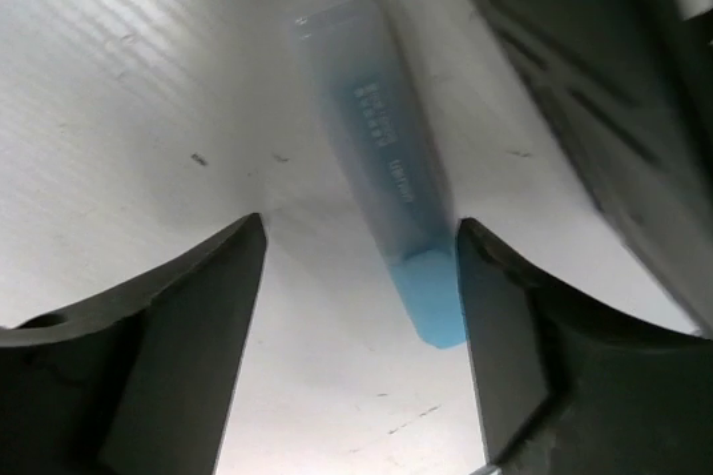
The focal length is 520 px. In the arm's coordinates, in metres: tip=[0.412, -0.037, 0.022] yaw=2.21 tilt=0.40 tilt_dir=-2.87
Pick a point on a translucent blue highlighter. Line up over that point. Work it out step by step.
Translucent blue highlighter: at (373, 113)
Spot straight below the gripper: (357, 216)
Gap right in the picture: about 0.004 m
Gap up in the picture: about 0.036 m
Picture right, in the arm's axes = (cos(yaw), sin(yaw)) = (cos(2.21), sin(2.21)) = (-0.597, 0.803)
Picture up, in the arm's axes = (-sin(yaw), cos(yaw)) = (-0.803, -0.597)
Move = gap right * picture right + gap up * picture up = 0.004 * (-0.597, 0.803) + 0.036 * (-0.803, -0.597) = (-0.031, -0.018) m
Goal = tip + move = (0.412, -0.037) + (-0.031, -0.018) = (0.381, -0.055) m
Distance to move = sqrt((-0.031)^2 + (-0.018)^2) = 0.036 m
Lined up to begin with (within 0.02 m)? 0.036 >= 0.02, so no
